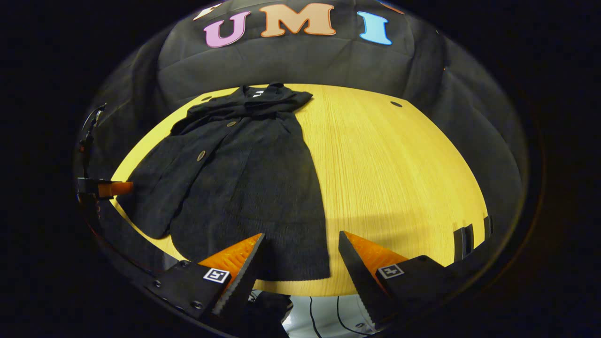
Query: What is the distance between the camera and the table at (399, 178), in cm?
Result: 21.5 cm.
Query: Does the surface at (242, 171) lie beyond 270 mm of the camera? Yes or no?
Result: No.
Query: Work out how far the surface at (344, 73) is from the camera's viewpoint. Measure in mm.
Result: 551 mm.
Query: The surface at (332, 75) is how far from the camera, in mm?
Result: 572 mm.
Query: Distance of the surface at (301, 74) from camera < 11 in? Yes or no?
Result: No.
